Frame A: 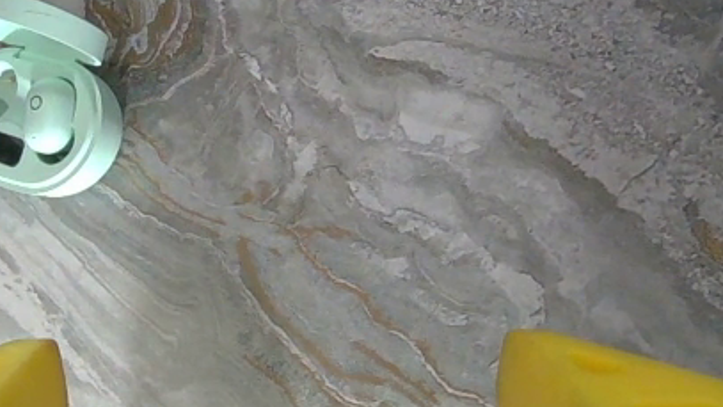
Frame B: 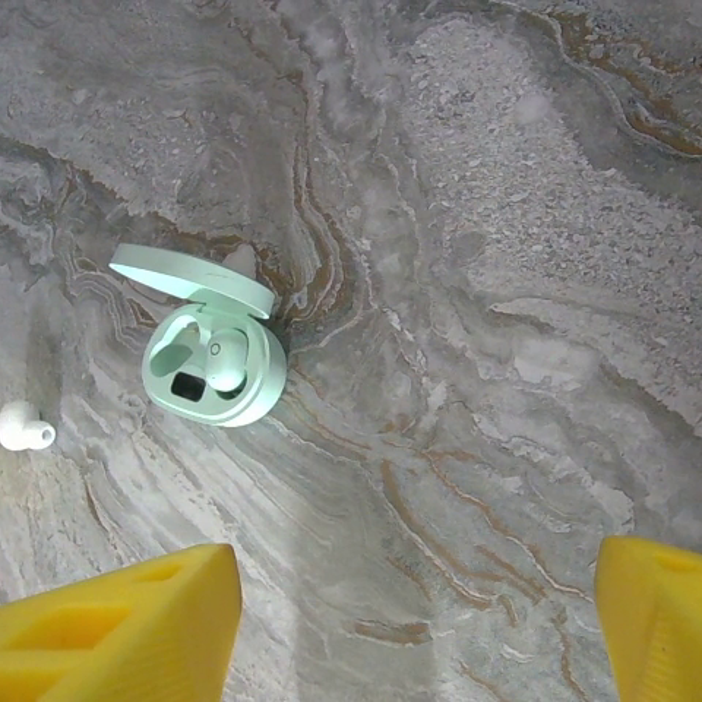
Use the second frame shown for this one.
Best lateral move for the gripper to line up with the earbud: left.
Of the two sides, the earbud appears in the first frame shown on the left.
